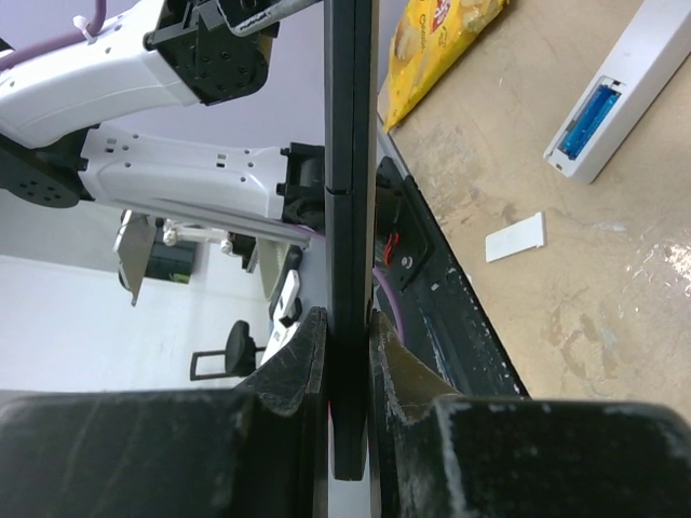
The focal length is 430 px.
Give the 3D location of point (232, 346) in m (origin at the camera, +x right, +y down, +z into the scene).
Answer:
(-0.632, 0.424, 2.209)

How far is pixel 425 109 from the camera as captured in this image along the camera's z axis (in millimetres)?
515

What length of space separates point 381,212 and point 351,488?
334 millimetres

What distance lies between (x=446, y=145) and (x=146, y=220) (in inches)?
35.35

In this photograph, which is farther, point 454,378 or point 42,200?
point 42,200

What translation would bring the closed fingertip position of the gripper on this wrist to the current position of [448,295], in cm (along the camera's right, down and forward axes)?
(9.1, 1.0, 25.4)

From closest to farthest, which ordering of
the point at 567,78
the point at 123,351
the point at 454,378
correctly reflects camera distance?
1. the point at 567,78
2. the point at 454,378
3. the point at 123,351

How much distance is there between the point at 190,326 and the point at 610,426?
276.9cm

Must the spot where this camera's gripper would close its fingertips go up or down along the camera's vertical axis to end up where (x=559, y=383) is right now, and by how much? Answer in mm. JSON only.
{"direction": "down", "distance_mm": 60}

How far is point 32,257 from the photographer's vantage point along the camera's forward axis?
248.4 cm

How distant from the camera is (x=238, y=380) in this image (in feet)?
7.546

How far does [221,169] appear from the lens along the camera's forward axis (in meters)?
0.420

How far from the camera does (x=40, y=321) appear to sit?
2.302 m

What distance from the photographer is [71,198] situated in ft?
1.335

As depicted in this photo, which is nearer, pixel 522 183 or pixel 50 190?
pixel 522 183

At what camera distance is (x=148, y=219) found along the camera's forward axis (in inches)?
43.61

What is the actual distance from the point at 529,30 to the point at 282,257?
30.36 inches

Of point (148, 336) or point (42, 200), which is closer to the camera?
point (42, 200)

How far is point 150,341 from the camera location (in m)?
2.446

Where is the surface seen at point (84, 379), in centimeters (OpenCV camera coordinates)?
(-142.3, 60.1, 221.8)

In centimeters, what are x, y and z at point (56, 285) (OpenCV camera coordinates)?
(-172.8, 11.6, 244.0)

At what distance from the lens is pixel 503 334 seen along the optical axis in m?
0.332

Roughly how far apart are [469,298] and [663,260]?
163 millimetres

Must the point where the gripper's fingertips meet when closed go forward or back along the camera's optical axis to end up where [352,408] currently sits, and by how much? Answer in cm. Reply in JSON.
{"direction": "back", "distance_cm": 2.9}

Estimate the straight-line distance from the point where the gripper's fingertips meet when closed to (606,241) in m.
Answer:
0.201

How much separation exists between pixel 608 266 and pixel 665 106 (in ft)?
0.321

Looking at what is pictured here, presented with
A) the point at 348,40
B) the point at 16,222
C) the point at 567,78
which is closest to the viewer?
the point at 348,40
